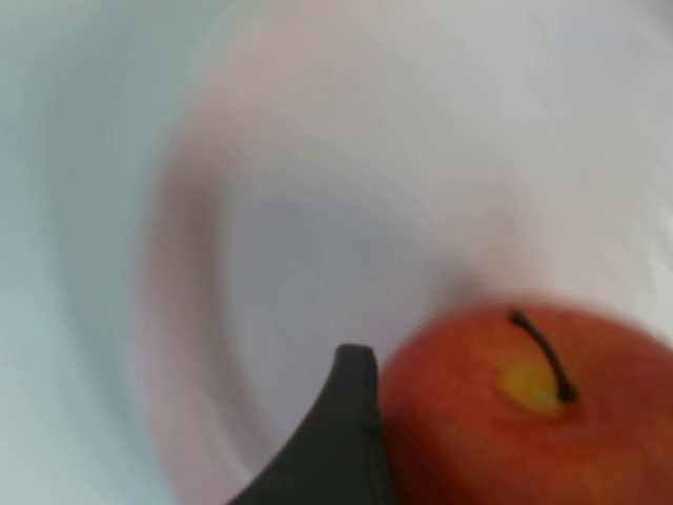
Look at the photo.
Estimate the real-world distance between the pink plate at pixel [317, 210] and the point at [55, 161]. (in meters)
0.062 meters
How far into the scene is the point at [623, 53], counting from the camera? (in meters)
0.147 meters
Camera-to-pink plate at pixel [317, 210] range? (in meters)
0.155 meters
